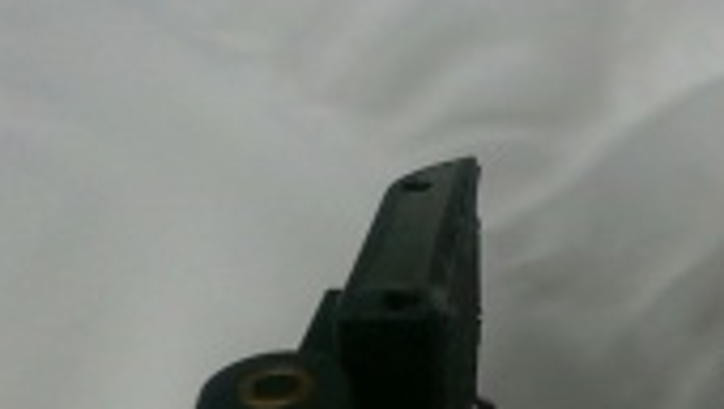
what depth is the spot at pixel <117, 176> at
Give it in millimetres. Roughly 206 millimetres.
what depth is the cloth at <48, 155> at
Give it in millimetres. Roughly 213 millimetres.
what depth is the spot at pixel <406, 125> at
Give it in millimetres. Roughly 200 millimetres.
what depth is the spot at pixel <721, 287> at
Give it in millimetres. Roughly 164 millimetres.
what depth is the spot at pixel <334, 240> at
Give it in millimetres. Roughly 186 millimetres.
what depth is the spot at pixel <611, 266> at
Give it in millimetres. Roughly 172 millimetres.
